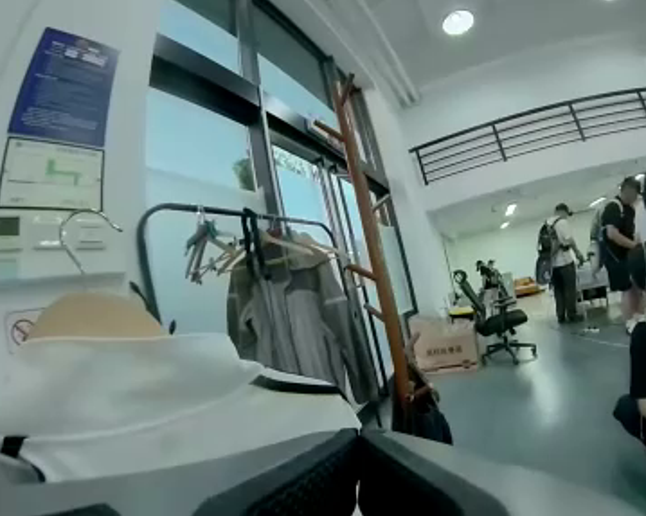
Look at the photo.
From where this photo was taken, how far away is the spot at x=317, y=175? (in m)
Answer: It's 2.478 m away.
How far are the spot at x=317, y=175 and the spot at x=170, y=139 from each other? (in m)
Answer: 1.375 m
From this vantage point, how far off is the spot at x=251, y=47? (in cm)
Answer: The camera is 199.7 cm from the spot at x=251, y=47.
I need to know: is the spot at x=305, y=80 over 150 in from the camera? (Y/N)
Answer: N.
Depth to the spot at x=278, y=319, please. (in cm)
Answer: Close to 115.3 cm.
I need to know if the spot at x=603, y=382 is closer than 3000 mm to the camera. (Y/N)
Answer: Y.
